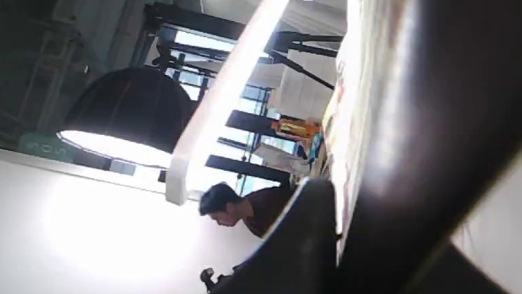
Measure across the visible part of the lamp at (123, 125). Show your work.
Physical size: about 55.6 cm
Opposite edges: (109, 157), (149, 68)
Size in pixels = sqrt((149 - 109)^2 + (157 - 68)^2) = 98 px
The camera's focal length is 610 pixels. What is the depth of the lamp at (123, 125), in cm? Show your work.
Depth = focal length * physical size / size in pixels = 610 * 55.6 / 98 = 346.1 cm
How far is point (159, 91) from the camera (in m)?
3.512
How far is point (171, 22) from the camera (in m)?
3.913
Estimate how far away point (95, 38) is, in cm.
480.1
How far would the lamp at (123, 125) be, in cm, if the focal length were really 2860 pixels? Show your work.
Depth = focal length * physical size / size in pixels = 2860 * 55.6 / 98 = 1622.6 cm
